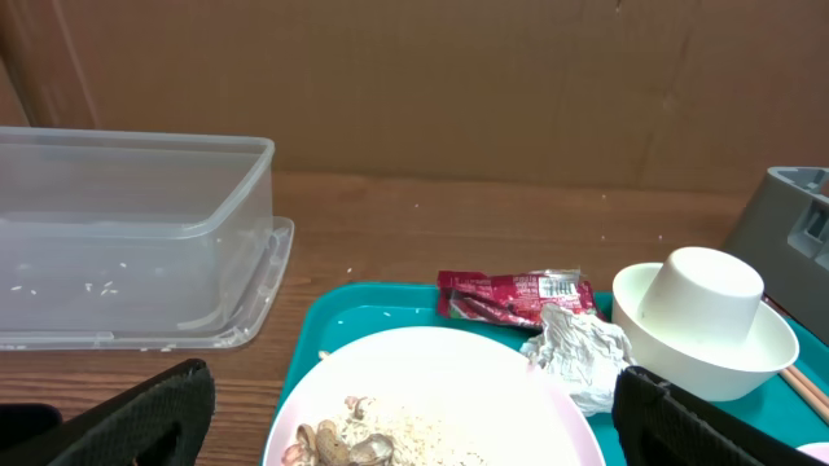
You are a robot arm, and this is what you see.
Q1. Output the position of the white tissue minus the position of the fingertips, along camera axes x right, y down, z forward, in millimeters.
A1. (112, 46, 184)

